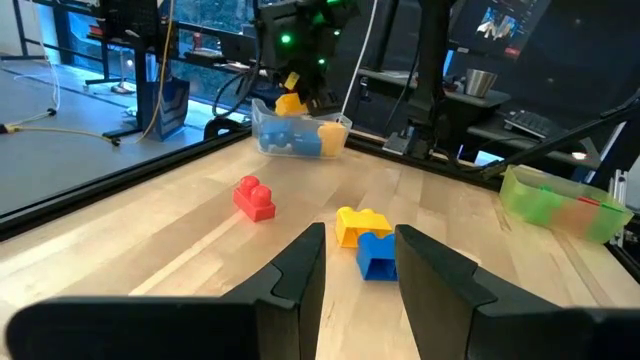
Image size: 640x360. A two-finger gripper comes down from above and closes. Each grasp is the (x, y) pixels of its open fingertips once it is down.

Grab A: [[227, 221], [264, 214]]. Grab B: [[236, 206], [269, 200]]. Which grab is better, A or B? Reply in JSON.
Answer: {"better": "B", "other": "finger_hits_object"}

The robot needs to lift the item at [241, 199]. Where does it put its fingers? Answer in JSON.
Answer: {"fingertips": [[230, 207], [277, 201]]}

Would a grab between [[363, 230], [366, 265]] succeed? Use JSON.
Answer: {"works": false, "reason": "too_narrow"}

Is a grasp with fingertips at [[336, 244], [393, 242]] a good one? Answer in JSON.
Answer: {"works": true}

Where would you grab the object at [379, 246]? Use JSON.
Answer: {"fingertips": [[334, 243], [393, 247]]}

